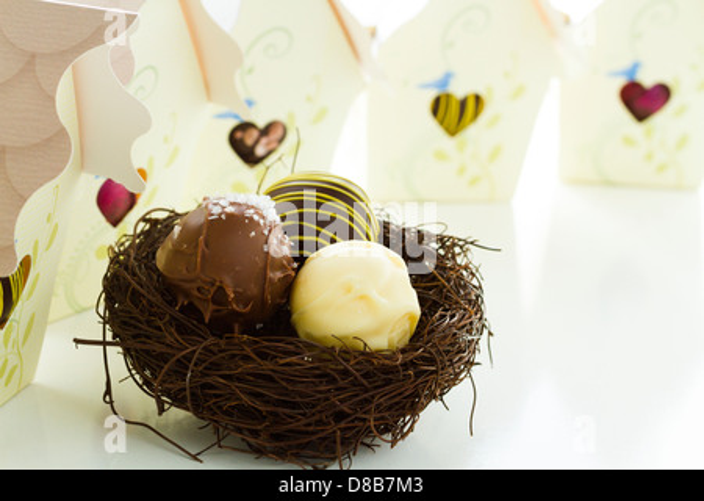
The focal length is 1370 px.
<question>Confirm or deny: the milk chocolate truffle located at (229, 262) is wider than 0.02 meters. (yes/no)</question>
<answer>yes</answer>
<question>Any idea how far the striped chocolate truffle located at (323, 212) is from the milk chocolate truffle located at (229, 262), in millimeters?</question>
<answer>The distance separating the striped chocolate truffle located at (323, 212) and the milk chocolate truffle located at (229, 262) is roughly 45 millimeters.</answer>
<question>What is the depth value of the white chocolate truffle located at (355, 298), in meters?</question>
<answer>From the viewpoint of this photo, the white chocolate truffle located at (355, 298) is 0.345 meters away.</answer>
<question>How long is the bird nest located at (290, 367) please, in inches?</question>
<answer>The length of the bird nest located at (290, 367) is about 3.9 inches.</answer>
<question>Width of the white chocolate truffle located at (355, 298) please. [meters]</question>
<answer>Width-wise, the white chocolate truffle located at (355, 298) comes in at 0.033 meters.</answer>
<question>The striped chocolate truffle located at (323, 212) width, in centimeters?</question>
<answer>The real-world width of the striped chocolate truffle located at (323, 212) is close to 3.3 centimeters.</answer>
